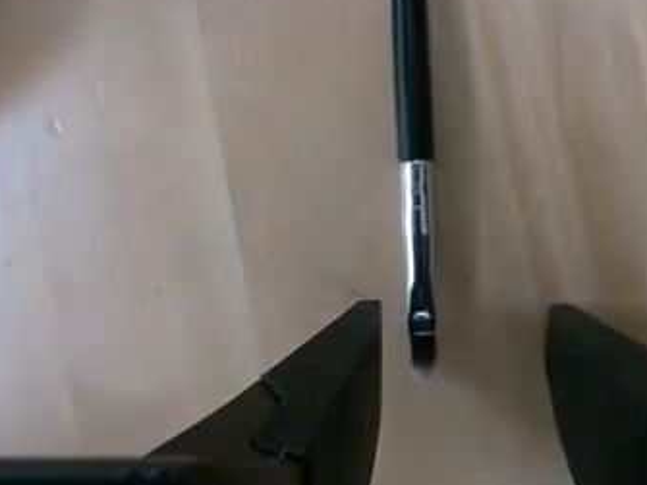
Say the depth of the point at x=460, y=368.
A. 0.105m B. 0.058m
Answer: A. 0.105m
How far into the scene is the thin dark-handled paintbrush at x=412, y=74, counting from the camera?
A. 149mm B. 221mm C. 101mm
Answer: C. 101mm
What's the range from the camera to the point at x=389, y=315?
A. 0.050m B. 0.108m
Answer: B. 0.108m
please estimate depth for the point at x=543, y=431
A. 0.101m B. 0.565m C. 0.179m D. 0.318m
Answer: A. 0.101m
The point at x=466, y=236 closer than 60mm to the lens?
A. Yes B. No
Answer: B. No
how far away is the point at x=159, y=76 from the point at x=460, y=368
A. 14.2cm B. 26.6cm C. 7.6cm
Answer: C. 7.6cm
